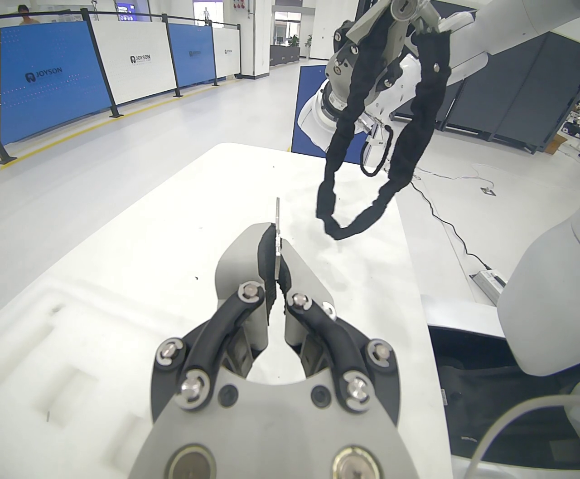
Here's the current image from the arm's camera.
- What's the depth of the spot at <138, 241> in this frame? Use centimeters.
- About 39.5 centimeters.
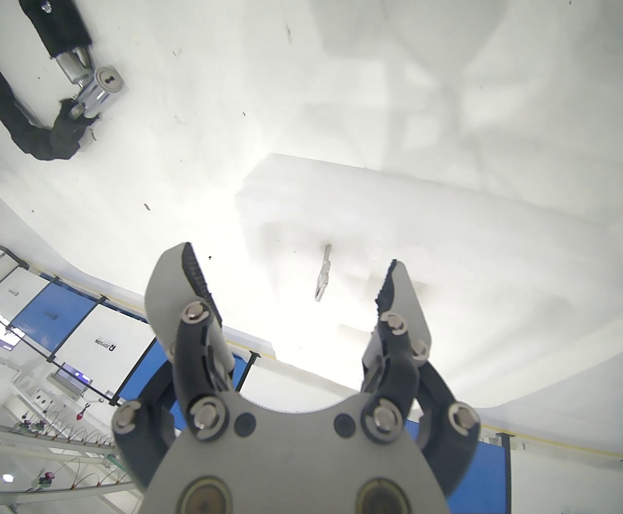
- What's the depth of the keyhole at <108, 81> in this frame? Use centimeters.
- About 14.2 centimeters.
